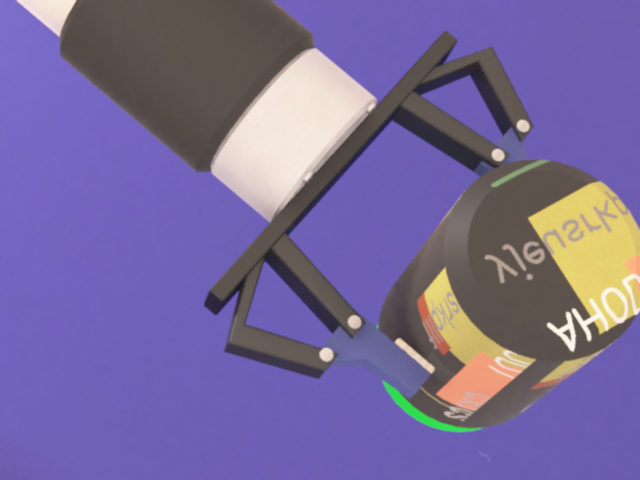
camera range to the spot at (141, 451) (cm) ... 95.3
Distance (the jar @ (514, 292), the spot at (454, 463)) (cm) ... 42.6
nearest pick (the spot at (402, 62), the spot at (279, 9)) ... spot at (279, 9)
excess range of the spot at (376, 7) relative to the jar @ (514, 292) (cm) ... 44.7
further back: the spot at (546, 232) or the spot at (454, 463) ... spot at (454, 463)
